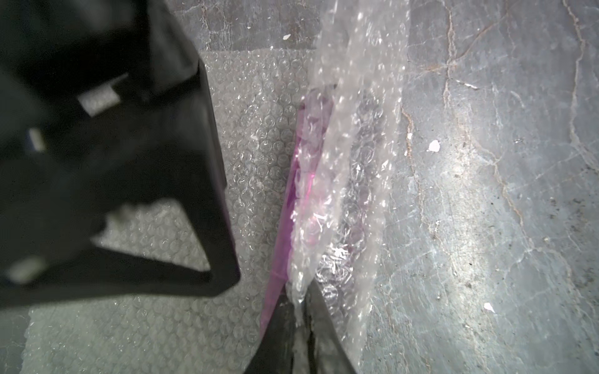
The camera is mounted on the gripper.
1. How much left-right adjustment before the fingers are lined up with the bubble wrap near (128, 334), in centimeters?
14.5 to the left
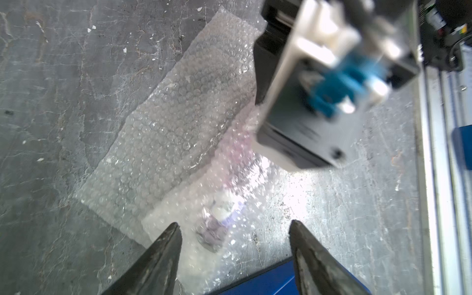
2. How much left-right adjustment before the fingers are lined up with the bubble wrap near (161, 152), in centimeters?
8.8 to the left
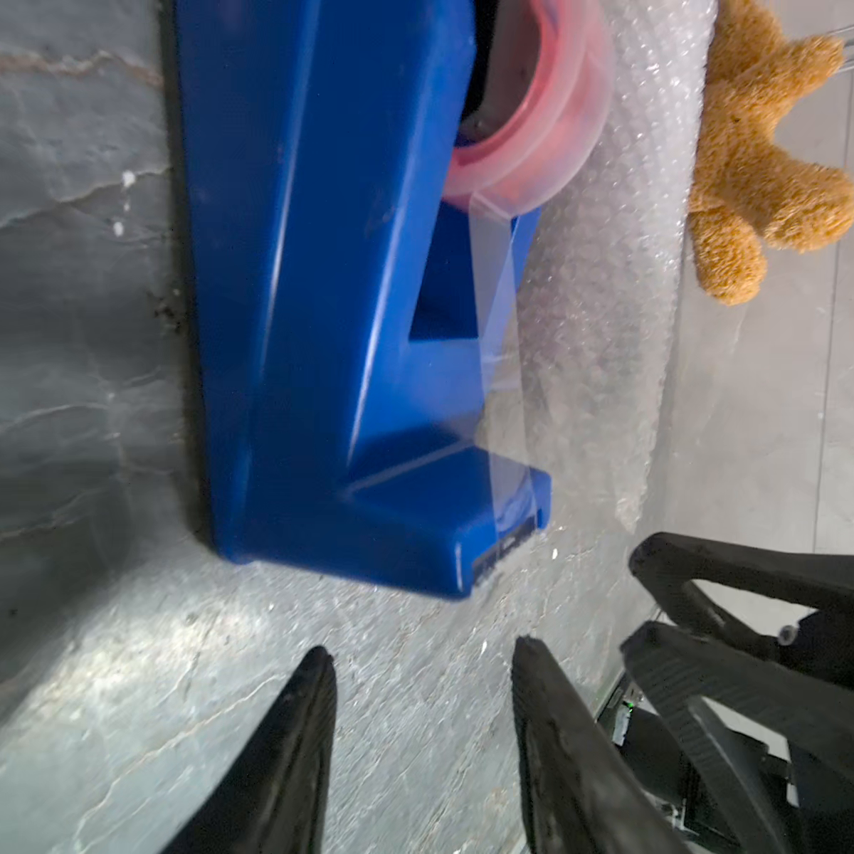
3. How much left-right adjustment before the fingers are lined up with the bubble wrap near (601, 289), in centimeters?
7.0 to the right
